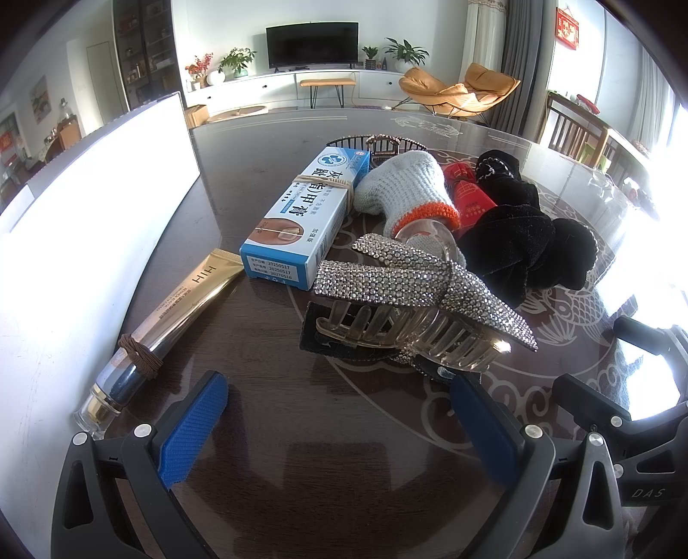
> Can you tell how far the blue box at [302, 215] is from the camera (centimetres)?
approx. 17.2 cm
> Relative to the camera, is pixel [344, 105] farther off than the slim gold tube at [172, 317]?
yes
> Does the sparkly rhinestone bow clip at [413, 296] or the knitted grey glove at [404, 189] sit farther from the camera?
the knitted grey glove
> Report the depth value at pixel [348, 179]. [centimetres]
approx. 19.8 cm
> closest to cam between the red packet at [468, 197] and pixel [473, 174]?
the red packet at [468, 197]
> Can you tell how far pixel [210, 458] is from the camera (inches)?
approx. 4.3 in
